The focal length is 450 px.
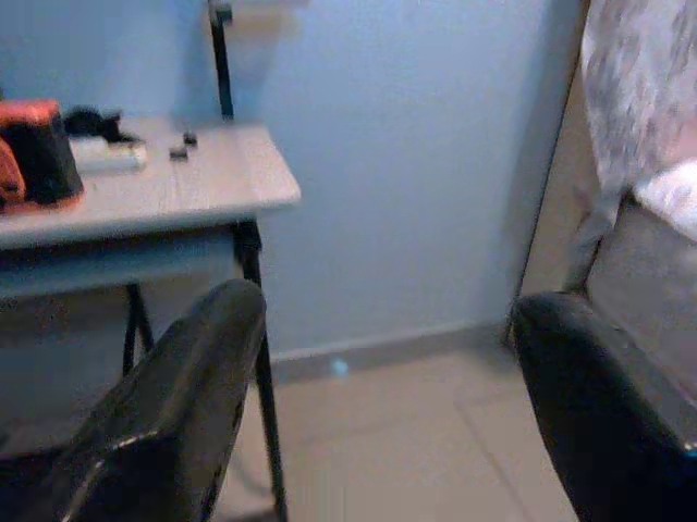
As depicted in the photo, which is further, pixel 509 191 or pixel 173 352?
pixel 509 191

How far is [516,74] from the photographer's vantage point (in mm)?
863

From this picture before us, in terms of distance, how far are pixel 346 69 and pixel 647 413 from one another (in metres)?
0.81

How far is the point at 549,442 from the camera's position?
82mm

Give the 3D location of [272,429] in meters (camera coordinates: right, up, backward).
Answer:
(-0.134, -0.278, -0.737)

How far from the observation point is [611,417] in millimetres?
65

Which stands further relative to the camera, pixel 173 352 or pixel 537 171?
pixel 537 171

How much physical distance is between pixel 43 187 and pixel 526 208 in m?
0.94

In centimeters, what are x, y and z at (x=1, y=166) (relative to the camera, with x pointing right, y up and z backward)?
(-29.1, 7.9, -36.6)

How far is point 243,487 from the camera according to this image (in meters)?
0.81

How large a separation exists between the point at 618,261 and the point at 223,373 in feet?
3.21

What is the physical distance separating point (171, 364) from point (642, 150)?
0.94 metres

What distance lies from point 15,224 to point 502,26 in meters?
0.82

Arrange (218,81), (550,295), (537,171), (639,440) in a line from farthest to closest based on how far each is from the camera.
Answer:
(537,171)
(218,81)
(550,295)
(639,440)

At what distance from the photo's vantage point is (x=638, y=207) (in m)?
0.83

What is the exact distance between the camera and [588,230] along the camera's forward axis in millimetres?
895

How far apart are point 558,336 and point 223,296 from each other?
2.53 inches

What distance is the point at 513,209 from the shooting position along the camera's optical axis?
3.383 feet

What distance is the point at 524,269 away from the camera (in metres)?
1.13

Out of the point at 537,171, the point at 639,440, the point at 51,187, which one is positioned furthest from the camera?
the point at 537,171

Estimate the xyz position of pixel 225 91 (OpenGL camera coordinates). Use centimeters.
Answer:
(-20.6, 27.6, -71.7)

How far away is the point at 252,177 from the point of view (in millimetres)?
492

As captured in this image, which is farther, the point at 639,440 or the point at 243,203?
the point at 243,203
